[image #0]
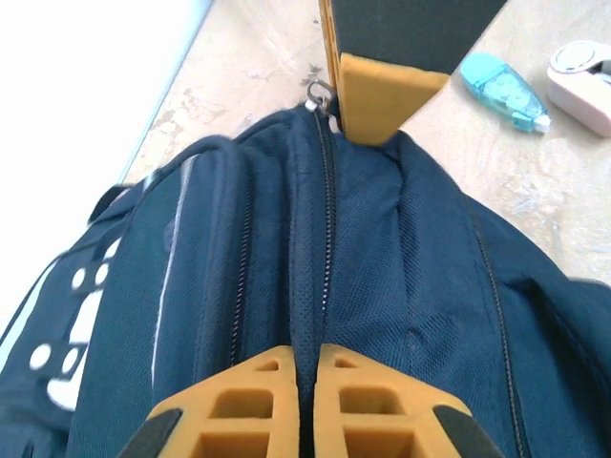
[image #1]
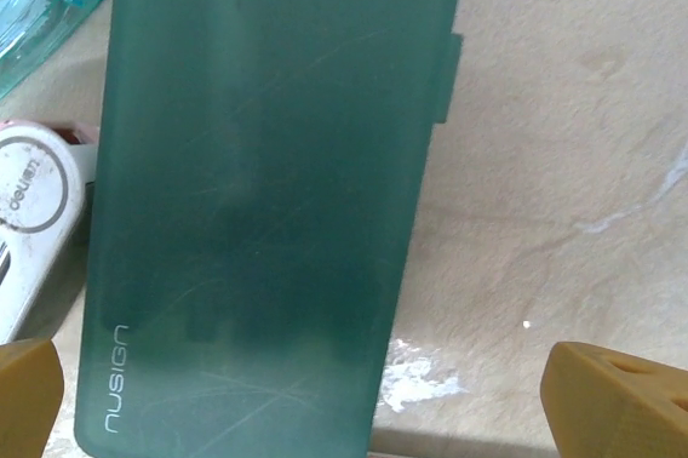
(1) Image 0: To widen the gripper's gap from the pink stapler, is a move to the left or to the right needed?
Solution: left
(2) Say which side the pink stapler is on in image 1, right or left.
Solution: left
